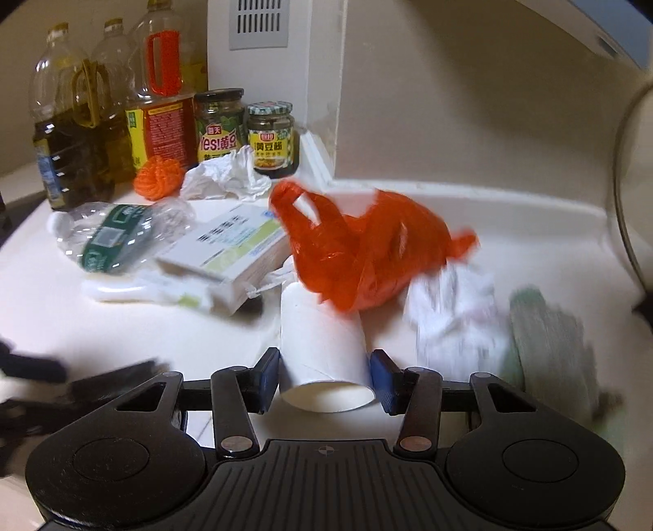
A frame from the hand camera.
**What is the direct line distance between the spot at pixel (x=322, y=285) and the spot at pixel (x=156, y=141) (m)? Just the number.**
0.336

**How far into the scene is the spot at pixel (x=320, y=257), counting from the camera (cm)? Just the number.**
15.0

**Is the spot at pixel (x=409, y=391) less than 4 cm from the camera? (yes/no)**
no

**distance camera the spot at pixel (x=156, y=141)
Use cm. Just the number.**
32.6

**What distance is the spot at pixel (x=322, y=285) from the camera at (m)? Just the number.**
0.151

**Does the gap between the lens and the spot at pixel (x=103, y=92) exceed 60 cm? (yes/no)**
no

